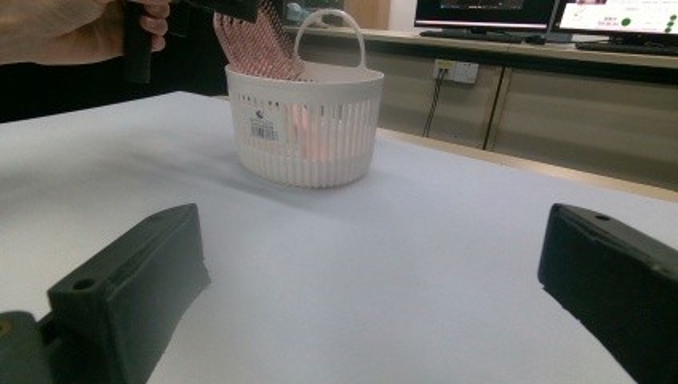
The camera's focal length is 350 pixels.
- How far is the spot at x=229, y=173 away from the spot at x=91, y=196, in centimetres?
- Somewhere around 12.2 cm.
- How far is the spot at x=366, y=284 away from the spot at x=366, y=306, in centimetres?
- Somewhere around 1.9 cm.
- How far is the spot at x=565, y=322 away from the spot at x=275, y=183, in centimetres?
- Somewhere around 25.4 cm.
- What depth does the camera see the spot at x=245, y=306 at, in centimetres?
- Looks like 20.4 cm.
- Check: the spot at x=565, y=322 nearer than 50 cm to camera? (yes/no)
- yes
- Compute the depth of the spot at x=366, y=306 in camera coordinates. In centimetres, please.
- Roughly 20.7 cm from the viewpoint.
